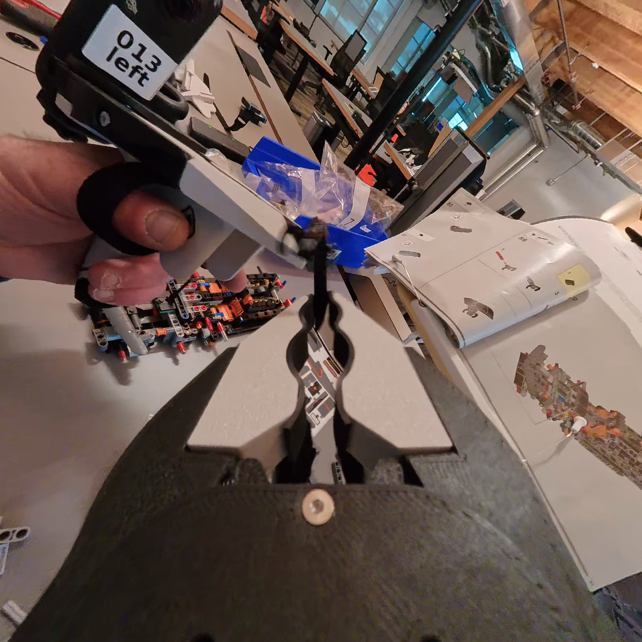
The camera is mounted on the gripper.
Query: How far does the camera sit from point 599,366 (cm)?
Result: 30.6 centimeters
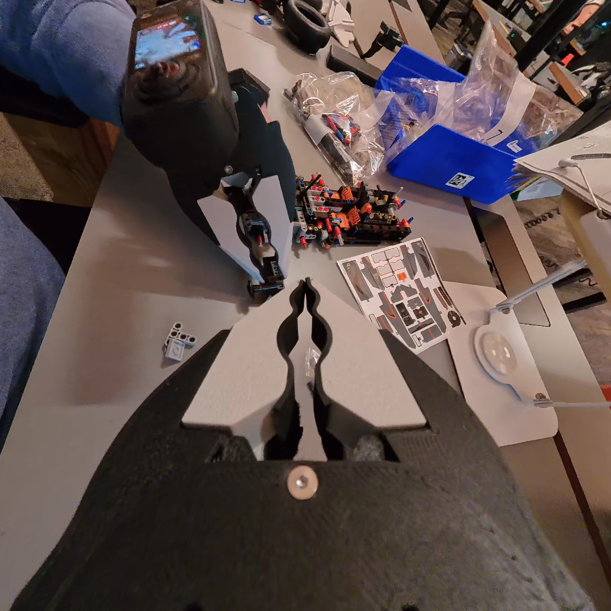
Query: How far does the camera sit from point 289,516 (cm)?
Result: 4.5 centimeters
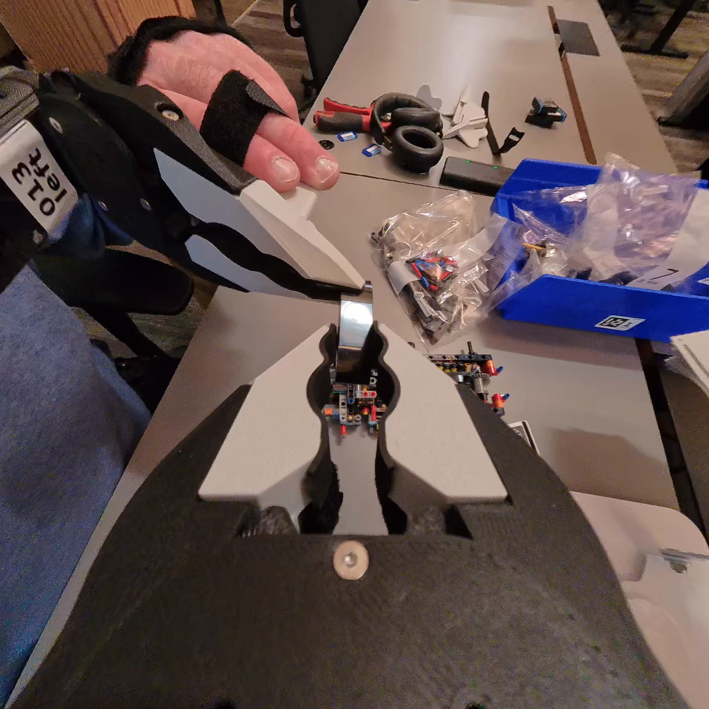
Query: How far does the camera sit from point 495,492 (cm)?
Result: 6.4 centimeters
